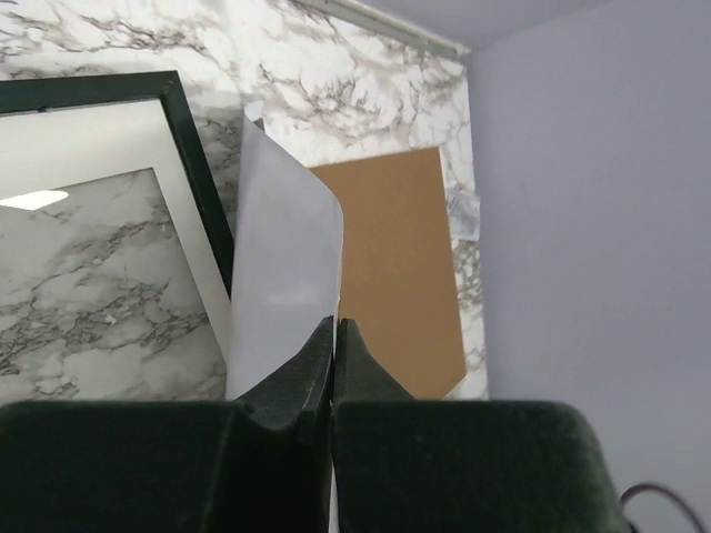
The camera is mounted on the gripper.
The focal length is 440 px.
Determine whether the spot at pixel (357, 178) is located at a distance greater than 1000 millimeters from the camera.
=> No
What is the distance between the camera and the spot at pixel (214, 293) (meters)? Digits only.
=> 0.400
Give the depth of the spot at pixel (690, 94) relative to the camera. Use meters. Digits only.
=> 0.613
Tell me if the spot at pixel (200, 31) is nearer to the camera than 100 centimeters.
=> Yes
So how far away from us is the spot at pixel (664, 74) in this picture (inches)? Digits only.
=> 24.7
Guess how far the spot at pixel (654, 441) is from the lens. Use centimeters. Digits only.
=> 70.9
